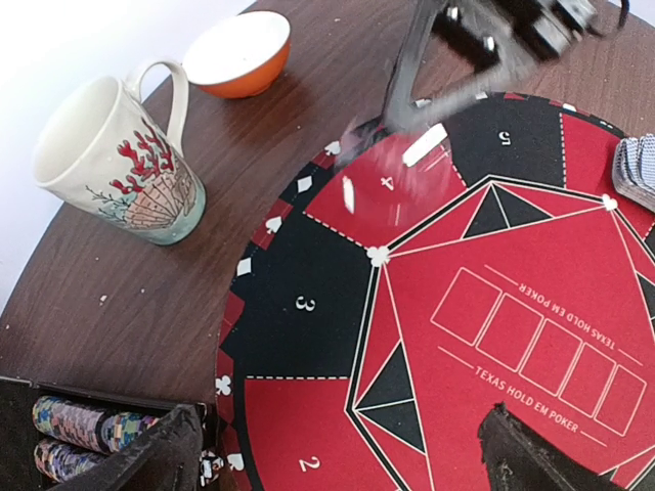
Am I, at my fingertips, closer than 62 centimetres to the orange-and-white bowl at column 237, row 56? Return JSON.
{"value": true}
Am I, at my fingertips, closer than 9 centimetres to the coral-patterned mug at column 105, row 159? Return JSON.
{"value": false}
